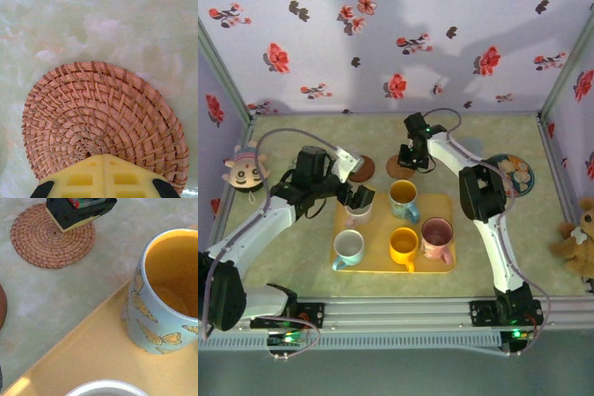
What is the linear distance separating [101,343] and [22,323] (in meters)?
0.089

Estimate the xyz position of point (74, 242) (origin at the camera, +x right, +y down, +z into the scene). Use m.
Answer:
(-0.032, -0.071, 0.331)

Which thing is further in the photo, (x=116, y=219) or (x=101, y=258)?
(x=116, y=219)

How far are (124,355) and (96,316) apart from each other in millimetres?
52

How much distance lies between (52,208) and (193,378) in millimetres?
244

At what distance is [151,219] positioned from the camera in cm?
36.2

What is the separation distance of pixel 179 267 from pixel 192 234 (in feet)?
0.171

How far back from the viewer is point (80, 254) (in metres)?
0.324

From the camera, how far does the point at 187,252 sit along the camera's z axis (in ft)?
0.759

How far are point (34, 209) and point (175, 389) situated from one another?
0.935 feet

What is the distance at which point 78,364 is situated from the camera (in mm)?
270

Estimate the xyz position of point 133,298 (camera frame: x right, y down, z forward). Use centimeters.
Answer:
(3.0, 0.1, 22.0)

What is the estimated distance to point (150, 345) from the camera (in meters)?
0.253

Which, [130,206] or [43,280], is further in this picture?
[130,206]

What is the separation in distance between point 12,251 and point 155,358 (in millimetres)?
213

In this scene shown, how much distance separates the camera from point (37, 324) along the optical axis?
288 millimetres

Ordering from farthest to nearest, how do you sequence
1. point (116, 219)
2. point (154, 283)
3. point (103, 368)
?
point (116, 219) → point (154, 283) → point (103, 368)

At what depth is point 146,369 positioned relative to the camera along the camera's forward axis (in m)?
0.272

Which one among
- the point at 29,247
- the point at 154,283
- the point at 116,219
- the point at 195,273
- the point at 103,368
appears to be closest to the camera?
the point at 195,273

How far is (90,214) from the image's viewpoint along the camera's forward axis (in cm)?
27.4

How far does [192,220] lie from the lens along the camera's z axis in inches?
14.49

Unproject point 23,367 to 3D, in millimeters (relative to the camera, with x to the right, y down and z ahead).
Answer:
(-75, 70, 270)

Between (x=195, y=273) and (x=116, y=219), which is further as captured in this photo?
(x=116, y=219)
